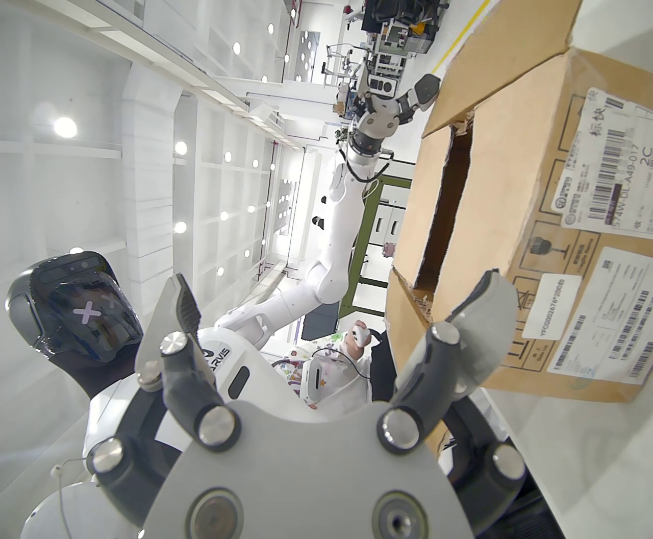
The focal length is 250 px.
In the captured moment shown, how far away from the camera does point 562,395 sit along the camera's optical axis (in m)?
0.175

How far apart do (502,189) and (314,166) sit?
24.159 ft

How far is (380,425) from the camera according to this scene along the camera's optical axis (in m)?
0.057

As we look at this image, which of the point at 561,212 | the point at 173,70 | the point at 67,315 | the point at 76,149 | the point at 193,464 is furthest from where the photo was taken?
the point at 173,70

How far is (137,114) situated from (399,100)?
5.053m

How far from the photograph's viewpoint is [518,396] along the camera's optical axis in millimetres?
301

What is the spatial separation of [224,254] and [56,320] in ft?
20.359

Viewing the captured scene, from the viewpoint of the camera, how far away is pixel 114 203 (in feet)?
13.223

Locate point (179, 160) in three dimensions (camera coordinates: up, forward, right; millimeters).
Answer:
(2017, 4929, -2794)

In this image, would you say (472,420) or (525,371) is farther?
(525,371)

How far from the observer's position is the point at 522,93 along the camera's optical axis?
15.5 centimetres

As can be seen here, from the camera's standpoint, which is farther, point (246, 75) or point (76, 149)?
point (246, 75)

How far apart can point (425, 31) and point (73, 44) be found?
4828 millimetres

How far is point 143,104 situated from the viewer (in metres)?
3.888

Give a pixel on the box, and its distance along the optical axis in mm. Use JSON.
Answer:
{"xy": [511, 204], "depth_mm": 159}

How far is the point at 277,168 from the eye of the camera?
294.26 inches

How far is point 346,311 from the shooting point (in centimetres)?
124.9

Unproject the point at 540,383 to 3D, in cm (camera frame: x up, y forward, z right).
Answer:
(-9.9, 17.5, 17.7)
